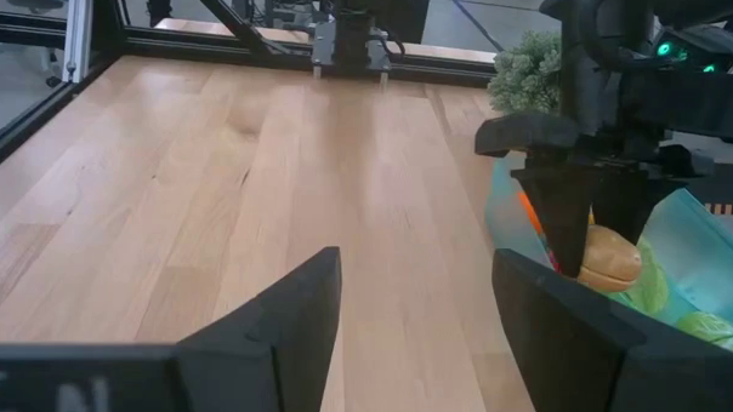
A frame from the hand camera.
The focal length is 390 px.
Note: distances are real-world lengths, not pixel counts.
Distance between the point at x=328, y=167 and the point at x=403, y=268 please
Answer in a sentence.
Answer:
distance from the point at x=328, y=167 to the point at x=403, y=268 is roughly 15.9 centimetres
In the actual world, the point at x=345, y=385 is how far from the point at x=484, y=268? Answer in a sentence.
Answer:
The distance of the point at x=345, y=385 from the point at x=484, y=268 is about 16.9 centimetres.
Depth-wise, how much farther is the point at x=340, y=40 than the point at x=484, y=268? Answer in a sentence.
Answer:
Compared with the point at x=484, y=268, the point at x=340, y=40 is farther from the lens by 27.5 centimetres.
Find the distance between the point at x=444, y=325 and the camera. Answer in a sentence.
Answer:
Relative to the camera, the point at x=444, y=325 sits at a depth of 31.0 centimetres.
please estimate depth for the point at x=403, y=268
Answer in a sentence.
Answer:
Looking through the camera, the point at x=403, y=268 is about 34.9 centimetres away.
